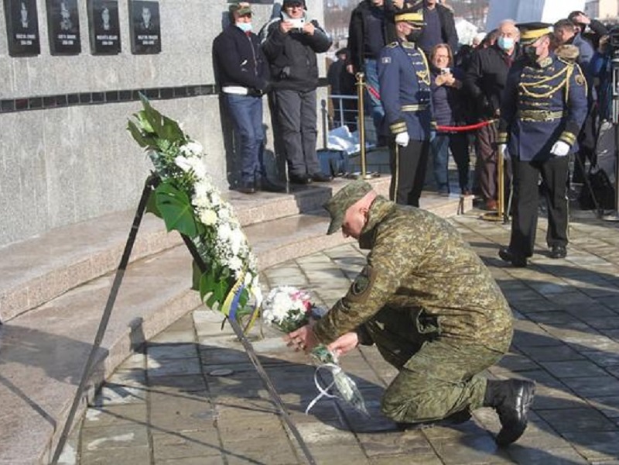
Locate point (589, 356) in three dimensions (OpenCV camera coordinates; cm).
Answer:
(168, 74, 717)

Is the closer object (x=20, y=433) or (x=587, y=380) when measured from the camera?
(x=20, y=433)

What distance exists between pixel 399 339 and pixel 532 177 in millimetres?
4278

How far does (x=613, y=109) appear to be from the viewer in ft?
39.4

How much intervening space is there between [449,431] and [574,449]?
62cm

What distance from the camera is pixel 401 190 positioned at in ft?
36.0

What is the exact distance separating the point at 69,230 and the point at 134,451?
410 centimetres

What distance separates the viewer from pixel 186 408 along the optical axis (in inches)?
249

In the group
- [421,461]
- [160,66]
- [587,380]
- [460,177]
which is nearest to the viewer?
[421,461]

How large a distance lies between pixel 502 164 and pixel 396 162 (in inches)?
65.8

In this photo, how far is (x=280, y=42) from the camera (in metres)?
11.9

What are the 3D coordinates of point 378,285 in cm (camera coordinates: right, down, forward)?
(31, 24, 539)

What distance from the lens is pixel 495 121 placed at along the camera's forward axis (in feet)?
41.5

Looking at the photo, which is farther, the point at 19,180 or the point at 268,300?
the point at 19,180

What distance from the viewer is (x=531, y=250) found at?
32.3 ft

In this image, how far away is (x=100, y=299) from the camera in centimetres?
792

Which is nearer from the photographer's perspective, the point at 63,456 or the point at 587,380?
the point at 63,456

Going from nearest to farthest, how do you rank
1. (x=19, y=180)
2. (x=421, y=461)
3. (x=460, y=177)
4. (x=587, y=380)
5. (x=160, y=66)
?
(x=421, y=461)
(x=587, y=380)
(x=19, y=180)
(x=160, y=66)
(x=460, y=177)

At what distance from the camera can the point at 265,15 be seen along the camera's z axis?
12858 mm

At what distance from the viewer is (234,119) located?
38.4ft

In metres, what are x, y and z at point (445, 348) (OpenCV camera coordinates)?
(0.64, 0.55, 5.68)

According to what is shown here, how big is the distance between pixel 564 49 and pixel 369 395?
4636 millimetres

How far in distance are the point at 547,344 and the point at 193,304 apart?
250 centimetres
